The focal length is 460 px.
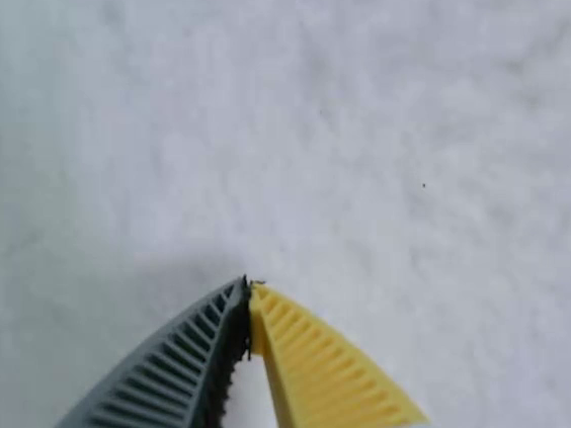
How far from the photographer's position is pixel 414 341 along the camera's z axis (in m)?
0.13

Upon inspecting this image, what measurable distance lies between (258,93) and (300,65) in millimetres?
15

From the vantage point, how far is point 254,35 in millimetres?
140

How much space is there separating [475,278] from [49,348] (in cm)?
12.5

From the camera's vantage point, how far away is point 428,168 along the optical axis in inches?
5.38

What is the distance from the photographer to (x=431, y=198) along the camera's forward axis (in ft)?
0.45

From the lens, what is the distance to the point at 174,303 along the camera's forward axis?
0.436ft

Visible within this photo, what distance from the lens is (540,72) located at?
0.457 feet

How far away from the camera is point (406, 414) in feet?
0.28

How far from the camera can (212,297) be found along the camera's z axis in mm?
115

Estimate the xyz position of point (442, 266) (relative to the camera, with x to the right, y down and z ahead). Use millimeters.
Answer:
(45, 15, 134)

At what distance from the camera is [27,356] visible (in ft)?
0.43

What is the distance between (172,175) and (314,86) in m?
0.05

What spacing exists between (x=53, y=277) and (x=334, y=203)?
3.36 inches

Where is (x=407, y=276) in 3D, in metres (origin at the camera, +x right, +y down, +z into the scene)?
(0.035, 0.018, 0.134)

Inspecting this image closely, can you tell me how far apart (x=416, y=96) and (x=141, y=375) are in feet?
0.35

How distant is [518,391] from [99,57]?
157 millimetres

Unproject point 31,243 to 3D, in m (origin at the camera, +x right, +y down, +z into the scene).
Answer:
(-0.075, 0.009, 0.134)
